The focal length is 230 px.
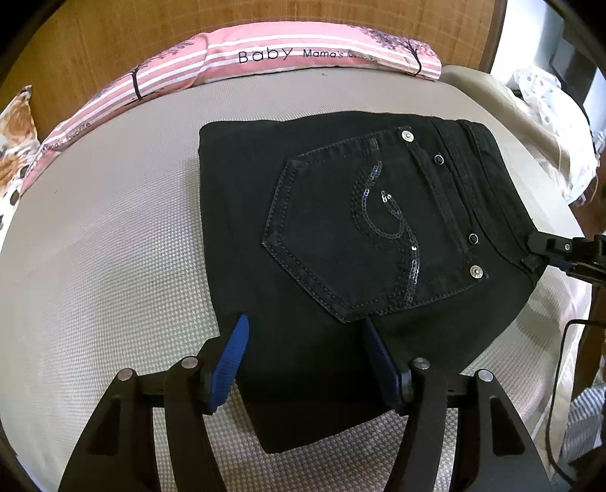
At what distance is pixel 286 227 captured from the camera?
0.457ft

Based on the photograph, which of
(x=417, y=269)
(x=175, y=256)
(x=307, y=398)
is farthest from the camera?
(x=175, y=256)

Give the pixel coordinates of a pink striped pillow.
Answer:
[303, 53]

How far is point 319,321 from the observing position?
4.83 inches

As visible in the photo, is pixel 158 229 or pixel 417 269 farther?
pixel 158 229

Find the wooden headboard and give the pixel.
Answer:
[150, 30]

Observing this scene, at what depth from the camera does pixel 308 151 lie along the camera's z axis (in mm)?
152

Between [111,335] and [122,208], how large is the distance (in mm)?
123

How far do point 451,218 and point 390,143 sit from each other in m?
0.072

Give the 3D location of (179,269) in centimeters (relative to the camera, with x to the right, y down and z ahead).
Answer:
(-9.0, 1.0, 15.1)

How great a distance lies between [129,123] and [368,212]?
0.397 metres

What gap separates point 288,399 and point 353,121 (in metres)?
0.192

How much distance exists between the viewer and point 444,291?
0.417 feet

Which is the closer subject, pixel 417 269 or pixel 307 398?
pixel 307 398

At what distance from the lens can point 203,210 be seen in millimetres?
147

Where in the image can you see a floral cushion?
(15,144)

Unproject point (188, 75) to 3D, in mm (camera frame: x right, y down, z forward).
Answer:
(-201, -311, 275)

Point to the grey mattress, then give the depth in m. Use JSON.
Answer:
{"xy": [113, 265], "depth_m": 0.149}

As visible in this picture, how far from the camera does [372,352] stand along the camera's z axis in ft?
0.319

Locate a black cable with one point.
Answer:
(556, 379)

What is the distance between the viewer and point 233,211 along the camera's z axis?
14.2 cm

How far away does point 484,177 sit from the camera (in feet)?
0.507
